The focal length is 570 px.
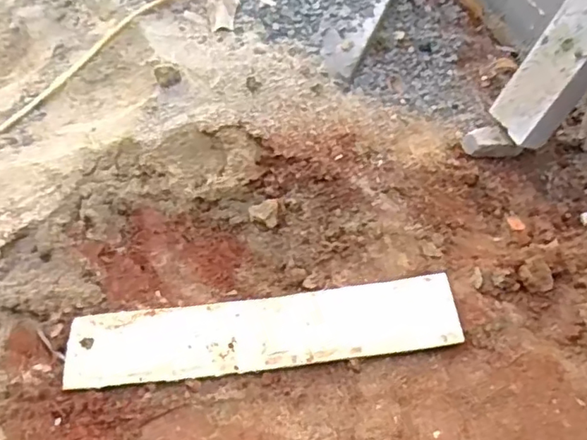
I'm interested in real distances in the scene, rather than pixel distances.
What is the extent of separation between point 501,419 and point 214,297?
0.784m

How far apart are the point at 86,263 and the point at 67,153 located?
1.116 ft

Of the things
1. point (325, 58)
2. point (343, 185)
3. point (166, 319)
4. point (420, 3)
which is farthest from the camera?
point (420, 3)

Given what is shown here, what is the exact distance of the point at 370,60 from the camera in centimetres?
201.3

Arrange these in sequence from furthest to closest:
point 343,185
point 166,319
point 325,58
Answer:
point 325,58, point 343,185, point 166,319

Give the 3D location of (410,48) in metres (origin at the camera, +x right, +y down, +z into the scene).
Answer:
(0.434, -0.635, 2.098)

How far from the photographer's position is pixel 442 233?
1644mm

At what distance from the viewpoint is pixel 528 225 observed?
1727 millimetres

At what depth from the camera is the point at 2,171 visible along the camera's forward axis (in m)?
1.642

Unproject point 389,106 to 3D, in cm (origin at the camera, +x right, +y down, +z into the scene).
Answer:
(32.6, -38.8, 193.2)

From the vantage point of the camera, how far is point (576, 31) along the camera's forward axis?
161.3 cm

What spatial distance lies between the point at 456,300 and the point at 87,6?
5.314ft

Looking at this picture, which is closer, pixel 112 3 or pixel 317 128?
pixel 317 128

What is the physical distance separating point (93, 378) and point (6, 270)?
38.5cm

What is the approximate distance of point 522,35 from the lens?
2.415 metres

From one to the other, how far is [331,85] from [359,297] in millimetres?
767

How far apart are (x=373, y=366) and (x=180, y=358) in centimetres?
48.4

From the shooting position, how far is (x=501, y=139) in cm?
184.0

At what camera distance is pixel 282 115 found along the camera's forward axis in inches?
71.09

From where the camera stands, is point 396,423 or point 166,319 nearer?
point 396,423

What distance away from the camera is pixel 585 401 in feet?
4.326

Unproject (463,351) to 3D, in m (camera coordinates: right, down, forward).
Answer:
(0.416, 0.323, 1.392)

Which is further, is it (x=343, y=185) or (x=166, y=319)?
(x=343, y=185)
